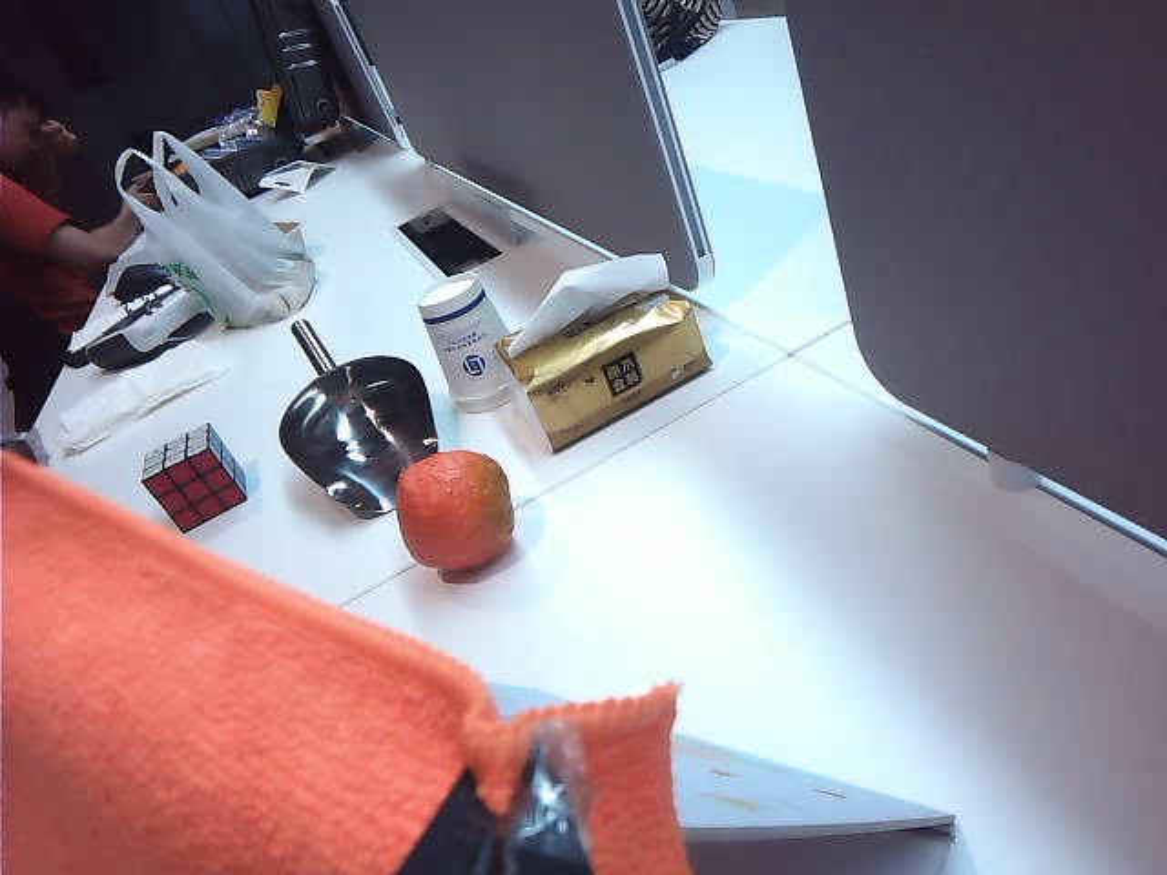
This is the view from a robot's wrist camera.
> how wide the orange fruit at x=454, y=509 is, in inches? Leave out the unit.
2.6
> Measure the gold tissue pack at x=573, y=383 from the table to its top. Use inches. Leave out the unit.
2.4
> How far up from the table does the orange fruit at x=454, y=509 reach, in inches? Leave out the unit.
2.8
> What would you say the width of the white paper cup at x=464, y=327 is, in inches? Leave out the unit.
2.3
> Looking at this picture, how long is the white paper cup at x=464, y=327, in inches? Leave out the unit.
4.3
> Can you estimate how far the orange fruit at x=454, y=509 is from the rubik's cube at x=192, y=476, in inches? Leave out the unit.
12.5
